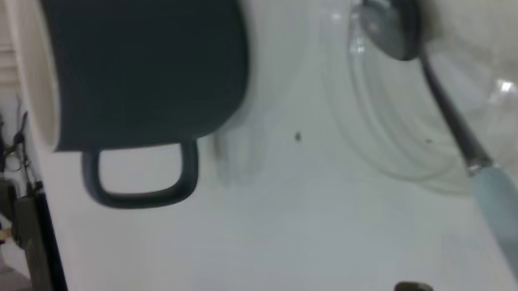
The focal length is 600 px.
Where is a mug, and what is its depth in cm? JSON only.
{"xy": [131, 38], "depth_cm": 25.2}
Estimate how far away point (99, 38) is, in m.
0.245
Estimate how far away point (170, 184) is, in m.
0.418
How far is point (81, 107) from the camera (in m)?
0.247
